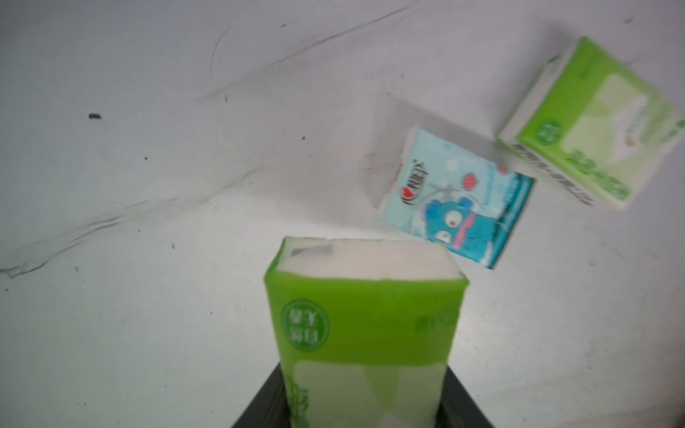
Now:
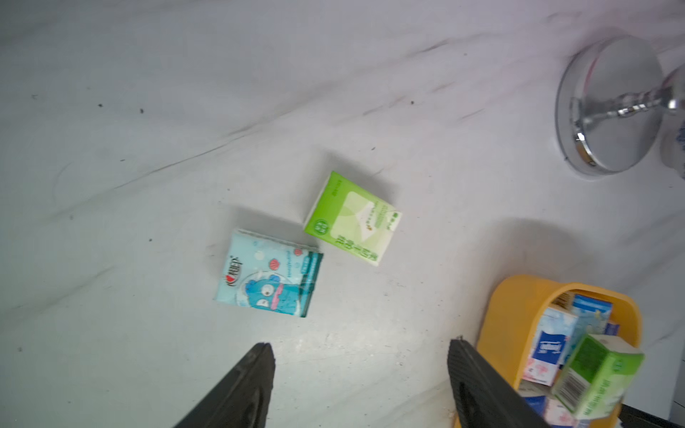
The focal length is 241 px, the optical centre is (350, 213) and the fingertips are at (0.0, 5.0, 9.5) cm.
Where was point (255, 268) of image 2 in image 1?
[444, 183]
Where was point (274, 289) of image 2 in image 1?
[462, 219]
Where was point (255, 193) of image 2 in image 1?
[436, 84]
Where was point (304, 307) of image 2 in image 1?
[495, 254]
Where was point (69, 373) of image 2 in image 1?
[212, 281]
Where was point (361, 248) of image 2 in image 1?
[605, 176]
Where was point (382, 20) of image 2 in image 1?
out of view
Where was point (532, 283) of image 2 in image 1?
out of view
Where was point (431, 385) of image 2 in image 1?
[627, 408]
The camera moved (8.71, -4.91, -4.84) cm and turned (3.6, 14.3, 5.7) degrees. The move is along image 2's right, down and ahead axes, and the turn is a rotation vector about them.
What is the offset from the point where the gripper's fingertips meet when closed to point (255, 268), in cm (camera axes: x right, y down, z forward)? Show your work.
Same point in image 1: (444, 183)
Lens distortion: small
Without the rotation = (444, 183) rotated by (-3.6, -14.3, -5.7) degrees = (377, 194)
Shift in x = 377 - 255 = 122 px
Pixels from centre = 377 - 350 = 27 px
Depth = (focal length × move right - pixels from centre × move ahead) / shift = (241 × 8.71 - 27 × (-4.84)) / 122 = (2099.11 - (-130.68)) / 122 = 2229.79 / 122 = 18.3 cm
Right of the camera ≈ -7.2 cm
Down from the camera ≈ 3.9 cm
From the fingertips = (right, down, depth) - fingertips = (-7.2, 3.9, 18.3) - (0.0, 5.0, 9.5) = (-7.2, -1.1, 8.8) cm
Between the fingers? no
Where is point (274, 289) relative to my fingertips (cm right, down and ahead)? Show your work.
Same point in image 1: (462, 219)
Lens distortion: small
Without the rotation = (462, 219) rotated by (-3.6, -14.3, -5.7) degrees = (396, 226)
Shift in x = 396 - 274 = 122 px
Pixels from centre = 396 - 350 = 46 px
Depth = (focal length × move right - pixels from centre × move ahead) / shift = (241 × 8.71 - 46 × (-4.84)) / 122 = (2099.11 - (-222.64)) / 122 = 2321.75 / 122 = 19.0 cm
Right of the camera ≈ -6.0 cm
Down from the camera ≈ 5.6 cm
From the fingertips = (right, down, depth) - fingertips = (-6.0, 5.6, 19.0) - (0.0, 5.0, 9.5) = (-6.0, 0.6, 9.5) cm
Between the fingers? no
